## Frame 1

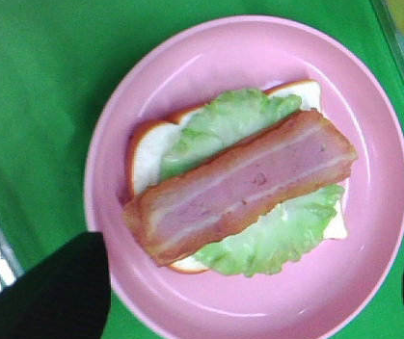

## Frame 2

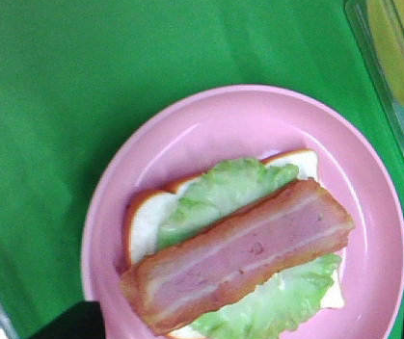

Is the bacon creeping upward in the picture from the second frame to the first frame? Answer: yes
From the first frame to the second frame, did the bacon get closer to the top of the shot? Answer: no
